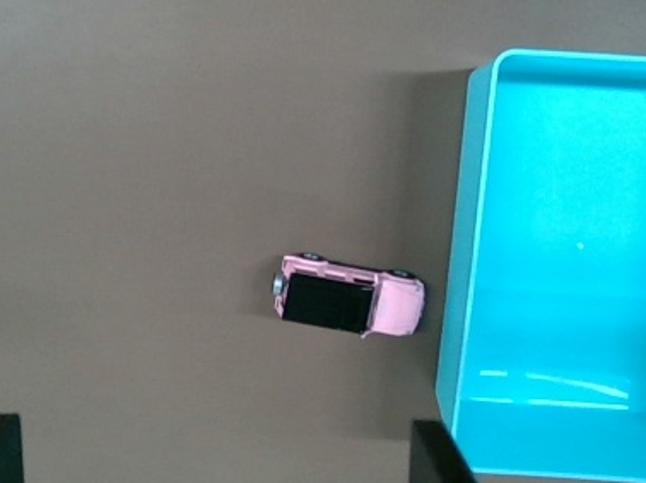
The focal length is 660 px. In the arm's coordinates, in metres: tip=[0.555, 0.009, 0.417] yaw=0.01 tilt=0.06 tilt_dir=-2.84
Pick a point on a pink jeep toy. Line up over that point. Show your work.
Pink jeep toy: pixel (349, 301)
Going straight down, the gripper lands at: (275, 194)
Error right in the image ≈ 0.062 m
Error up in the image ≈ -0.087 m
Image right, in the arm's axes = (cos(yaw), sin(yaw)) = (cos(0.01), sin(0.01)) = (1.000, 0.010)
Image up, in the arm's axes = (-sin(yaw), cos(yaw)) = (-0.010, 1.000)
Move = error right · image right + error up · image up = 0.062 · (1.000, 0.010) + (-0.087) · (-0.010, 1.000) = (0.063, -0.086) m
Goal = tip + move = (0.555, 0.009) + (0.063, -0.086) = (0.618, -0.077) m
Distance to move = √(0.063² + (-0.086)²) = 0.107 m
Lined up to begin with (within 0.02 m)? 0.107 ≥ 0.02, so no
